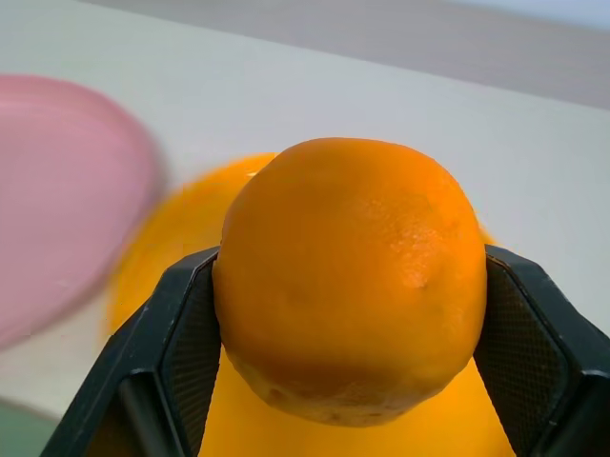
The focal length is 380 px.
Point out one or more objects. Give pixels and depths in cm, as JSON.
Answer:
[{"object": "orange fruit", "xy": [350, 276], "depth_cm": 6.8}]

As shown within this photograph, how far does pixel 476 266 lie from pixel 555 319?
0.02 meters

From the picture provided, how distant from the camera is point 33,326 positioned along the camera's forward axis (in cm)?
17.0

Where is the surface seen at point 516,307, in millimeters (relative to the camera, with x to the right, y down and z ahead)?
(40, 15, 70)

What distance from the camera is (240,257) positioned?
7.6 centimetres

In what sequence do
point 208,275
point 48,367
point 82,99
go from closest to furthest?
point 208,275 < point 48,367 < point 82,99

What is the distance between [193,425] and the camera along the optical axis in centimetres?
6.9

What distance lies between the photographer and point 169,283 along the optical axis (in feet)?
0.24

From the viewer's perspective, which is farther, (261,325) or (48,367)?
(48,367)

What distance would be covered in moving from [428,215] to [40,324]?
7.07 inches

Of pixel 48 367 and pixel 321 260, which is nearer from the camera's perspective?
pixel 321 260

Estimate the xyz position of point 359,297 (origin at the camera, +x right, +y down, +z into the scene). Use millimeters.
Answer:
(11, 12, 67)

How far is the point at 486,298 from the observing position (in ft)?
0.26

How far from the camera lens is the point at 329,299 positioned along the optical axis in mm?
67

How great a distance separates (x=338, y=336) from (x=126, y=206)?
7.24 inches

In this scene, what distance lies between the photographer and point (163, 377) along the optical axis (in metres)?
0.06

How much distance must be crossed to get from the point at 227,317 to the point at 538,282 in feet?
0.20

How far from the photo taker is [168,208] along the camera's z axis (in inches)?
8.30
